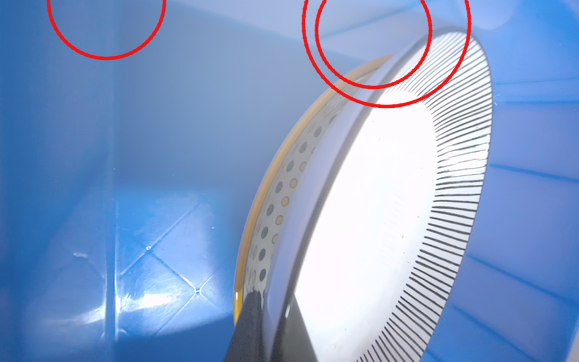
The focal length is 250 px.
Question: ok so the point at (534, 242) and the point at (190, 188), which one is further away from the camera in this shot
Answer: The point at (534, 242).

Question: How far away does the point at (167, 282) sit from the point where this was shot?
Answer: About 12.8 cm.

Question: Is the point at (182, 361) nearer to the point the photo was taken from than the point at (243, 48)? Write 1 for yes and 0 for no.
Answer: 0

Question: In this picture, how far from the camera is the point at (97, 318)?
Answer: About 11.5 cm.

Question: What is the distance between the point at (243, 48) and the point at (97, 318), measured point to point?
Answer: About 14.2 cm.

